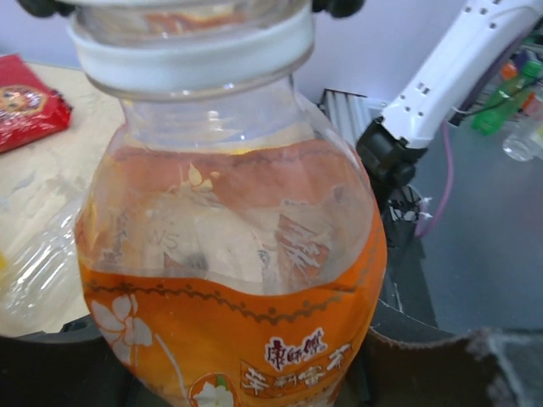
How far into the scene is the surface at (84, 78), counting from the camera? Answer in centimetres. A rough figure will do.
63 centimetres
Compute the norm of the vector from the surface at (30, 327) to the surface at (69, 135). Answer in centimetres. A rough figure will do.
31 centimetres
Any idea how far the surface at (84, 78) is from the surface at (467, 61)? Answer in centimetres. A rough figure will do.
64 centimetres
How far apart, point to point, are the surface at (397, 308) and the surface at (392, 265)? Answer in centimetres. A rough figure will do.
6 centimetres
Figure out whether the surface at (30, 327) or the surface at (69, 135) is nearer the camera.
The surface at (30, 327)
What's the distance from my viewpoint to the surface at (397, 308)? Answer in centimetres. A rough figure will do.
45 centimetres
